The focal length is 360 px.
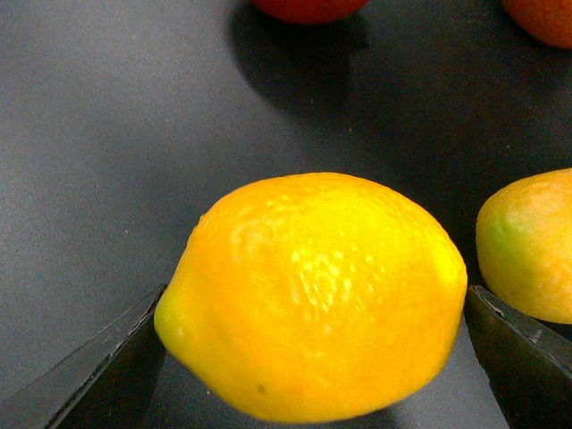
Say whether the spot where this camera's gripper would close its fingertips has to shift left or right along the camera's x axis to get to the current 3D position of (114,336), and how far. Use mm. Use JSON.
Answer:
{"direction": "left", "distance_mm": 45}

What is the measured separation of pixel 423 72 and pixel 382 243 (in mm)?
141

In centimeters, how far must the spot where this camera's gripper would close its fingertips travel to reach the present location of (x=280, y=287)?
3.4

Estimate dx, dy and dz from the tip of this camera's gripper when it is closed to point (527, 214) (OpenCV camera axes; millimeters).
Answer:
(71, -24, 15)

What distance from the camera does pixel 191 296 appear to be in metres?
0.075

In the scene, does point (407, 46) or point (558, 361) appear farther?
point (407, 46)

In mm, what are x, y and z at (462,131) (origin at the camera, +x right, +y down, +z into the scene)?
(87, -43, 174)

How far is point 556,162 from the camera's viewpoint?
17.5 centimetres

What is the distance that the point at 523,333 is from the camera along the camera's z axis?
7.7 cm

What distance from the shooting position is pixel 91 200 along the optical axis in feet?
0.474

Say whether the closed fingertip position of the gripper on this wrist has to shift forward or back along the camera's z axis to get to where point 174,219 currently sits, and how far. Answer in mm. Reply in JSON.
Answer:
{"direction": "forward", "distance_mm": 46}

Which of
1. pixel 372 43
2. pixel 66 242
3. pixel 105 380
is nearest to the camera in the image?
pixel 105 380

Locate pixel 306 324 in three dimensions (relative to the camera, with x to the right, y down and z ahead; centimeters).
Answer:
(0.4, 2.0, 6.7)

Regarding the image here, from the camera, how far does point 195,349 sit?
0.237ft

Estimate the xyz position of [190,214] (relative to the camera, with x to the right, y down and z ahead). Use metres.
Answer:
(-0.039, -0.002, 0.148)

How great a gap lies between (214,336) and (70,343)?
0.291 ft

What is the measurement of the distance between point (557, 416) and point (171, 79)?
0.177 meters

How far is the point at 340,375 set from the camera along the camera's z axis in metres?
0.068

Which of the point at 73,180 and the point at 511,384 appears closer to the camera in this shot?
the point at 511,384

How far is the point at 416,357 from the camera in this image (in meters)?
0.076

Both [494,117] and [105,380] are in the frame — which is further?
[494,117]

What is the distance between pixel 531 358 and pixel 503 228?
5.6cm

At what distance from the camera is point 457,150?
0.171 meters

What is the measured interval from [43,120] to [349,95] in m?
0.138

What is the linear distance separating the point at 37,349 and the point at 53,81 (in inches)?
4.48

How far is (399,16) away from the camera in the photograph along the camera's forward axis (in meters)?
0.191

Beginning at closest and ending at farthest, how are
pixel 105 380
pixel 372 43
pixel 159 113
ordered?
pixel 105 380, pixel 159 113, pixel 372 43
